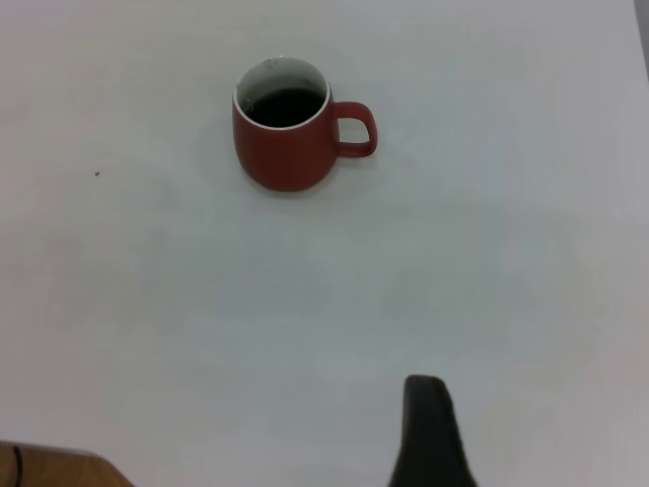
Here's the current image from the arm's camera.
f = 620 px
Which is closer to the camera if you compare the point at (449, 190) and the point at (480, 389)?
Going with the point at (480, 389).
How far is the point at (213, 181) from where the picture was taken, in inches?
Maybe 23.4 inches.
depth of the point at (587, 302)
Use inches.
Maybe 21.0 inches.
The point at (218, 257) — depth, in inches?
I'd say 21.8 inches.
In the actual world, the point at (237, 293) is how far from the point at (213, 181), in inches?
It comes to 4.9 inches.
